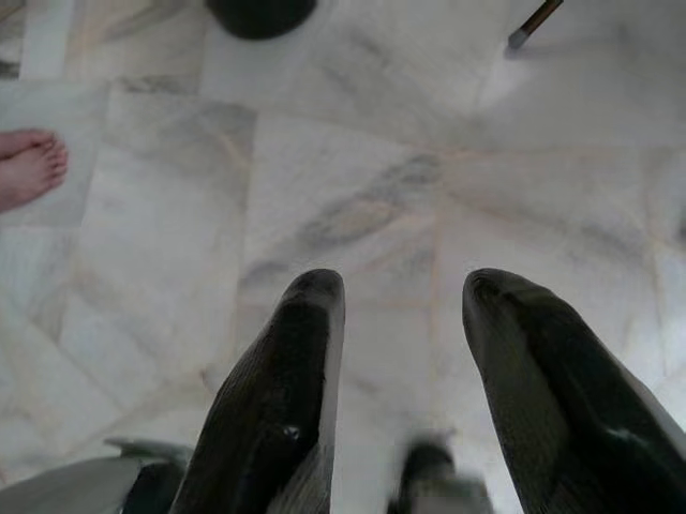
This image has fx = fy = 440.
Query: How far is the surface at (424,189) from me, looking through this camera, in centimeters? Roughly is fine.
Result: 70cm
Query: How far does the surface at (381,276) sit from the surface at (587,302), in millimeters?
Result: 303mm
